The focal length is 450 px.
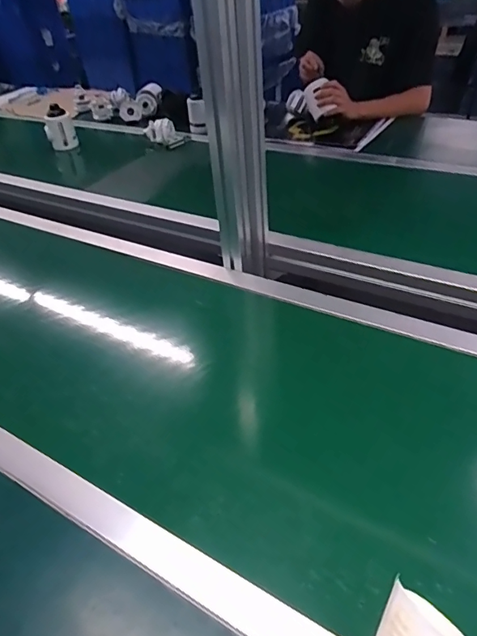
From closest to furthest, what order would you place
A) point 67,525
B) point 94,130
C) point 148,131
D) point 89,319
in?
point 67,525 < point 148,131 < point 94,130 < point 89,319

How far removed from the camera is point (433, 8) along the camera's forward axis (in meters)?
1.371

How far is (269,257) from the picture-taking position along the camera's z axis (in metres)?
0.909

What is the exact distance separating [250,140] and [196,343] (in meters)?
0.441

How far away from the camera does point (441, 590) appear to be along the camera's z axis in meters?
0.412

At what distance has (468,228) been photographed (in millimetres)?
1529

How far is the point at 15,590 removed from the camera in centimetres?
43.0

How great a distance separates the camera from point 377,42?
4.729 ft

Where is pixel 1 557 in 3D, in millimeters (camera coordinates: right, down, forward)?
(-247, 250, 461)

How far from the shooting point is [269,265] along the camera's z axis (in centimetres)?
92.7

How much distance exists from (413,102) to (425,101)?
4.0cm

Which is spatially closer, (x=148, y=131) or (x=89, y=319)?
(x=148, y=131)

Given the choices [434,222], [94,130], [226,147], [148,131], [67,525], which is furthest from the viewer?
[94,130]

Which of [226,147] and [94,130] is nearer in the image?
[226,147]

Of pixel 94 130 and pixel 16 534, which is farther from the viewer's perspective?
pixel 94 130

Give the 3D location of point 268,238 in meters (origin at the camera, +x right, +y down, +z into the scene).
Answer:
(0.057, -0.153, 0.876)

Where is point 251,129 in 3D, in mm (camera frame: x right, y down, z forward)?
(20, -297, 722)

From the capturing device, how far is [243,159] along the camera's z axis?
0.727 metres

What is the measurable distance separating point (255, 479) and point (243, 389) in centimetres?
21.3

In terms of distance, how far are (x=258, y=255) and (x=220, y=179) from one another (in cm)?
19.1

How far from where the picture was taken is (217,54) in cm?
60.8

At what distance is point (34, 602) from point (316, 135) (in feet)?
4.369

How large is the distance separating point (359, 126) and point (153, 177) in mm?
650
